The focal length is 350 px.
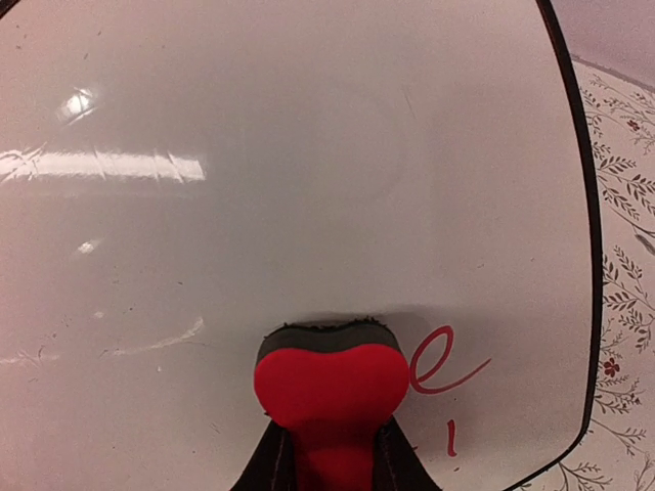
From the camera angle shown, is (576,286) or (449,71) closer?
(449,71)

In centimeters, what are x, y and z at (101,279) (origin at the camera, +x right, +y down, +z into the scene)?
(-6.5, 1.0, 8.5)

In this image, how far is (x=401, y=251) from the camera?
96 mm

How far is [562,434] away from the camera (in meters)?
0.15

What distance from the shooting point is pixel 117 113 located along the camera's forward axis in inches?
2.90

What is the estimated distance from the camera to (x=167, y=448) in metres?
0.11

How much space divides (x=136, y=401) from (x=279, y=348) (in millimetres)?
66

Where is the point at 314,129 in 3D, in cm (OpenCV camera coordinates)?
(-0.4, -2.8, 8.4)

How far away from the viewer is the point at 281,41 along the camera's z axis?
0.08m

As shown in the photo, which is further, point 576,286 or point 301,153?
point 576,286

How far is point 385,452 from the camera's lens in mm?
69

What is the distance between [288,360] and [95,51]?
3.63 inches

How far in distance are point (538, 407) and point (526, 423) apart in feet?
0.04

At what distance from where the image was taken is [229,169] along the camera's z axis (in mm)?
83

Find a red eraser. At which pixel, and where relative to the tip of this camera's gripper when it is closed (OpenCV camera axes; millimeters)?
(330, 384), offset (-1, -20, -18)

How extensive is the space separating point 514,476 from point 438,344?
5.49 inches

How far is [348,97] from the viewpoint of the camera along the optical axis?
0.08 m
